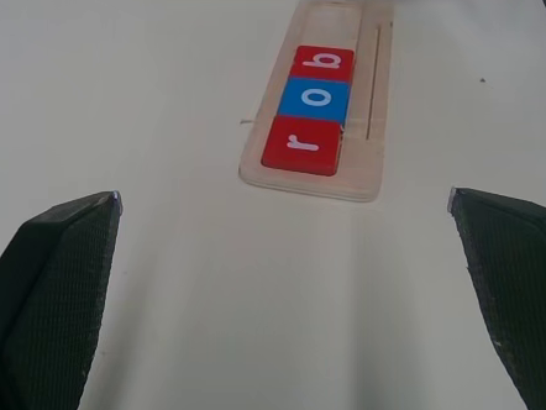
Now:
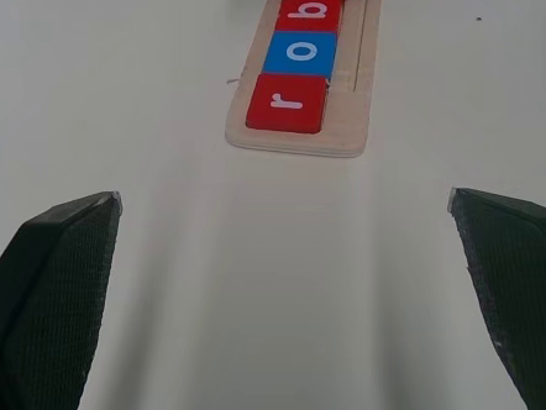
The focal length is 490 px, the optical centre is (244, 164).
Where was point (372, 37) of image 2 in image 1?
[383, 90]
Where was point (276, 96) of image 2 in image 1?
[292, 138]
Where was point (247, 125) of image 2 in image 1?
[263, 163]
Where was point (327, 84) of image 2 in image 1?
[342, 130]
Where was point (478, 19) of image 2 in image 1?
[482, 81]
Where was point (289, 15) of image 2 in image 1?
[304, 63]
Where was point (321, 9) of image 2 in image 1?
[335, 60]
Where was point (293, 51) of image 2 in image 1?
[308, 96]
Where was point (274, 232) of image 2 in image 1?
[290, 271]
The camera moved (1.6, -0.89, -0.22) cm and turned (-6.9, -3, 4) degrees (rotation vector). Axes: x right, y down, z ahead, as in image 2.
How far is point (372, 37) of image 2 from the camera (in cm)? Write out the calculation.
Match in image 1: (383, 90)
Lens distortion: small
Without the rotation = (383, 90) rotated by (6.9, 3, -4) degrees = (408, 15)
Disparity in x = 408 - 372 = 36 px
Pixels from centre = 408 - 244 = 164 px
Depth = (focal length * move right - pixels from centre * move ahead) / disparity = (490 * 1.6 - 164 * (-0.22)) / 36 = (784 - (-36.08)) / 36 = 820.08 / 36 = 22.8 cm
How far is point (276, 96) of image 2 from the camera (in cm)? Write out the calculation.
Match in image 1: (292, 138)
Lens distortion: small
Without the rotation = (292, 138) rotated by (6.9, 3, -4) degrees = (315, 74)
Disparity in x = 315 - 276 = 39 px
Pixels from centre = 315 - 244 = 71 px
Depth = (focal length * move right - pixels from centre * move ahead) / disparity = (490 * 1.6 - 71 * (-0.22)) / 39 = (784 - (-15.62)) / 39 = 799.62 / 39 = 20.5 cm
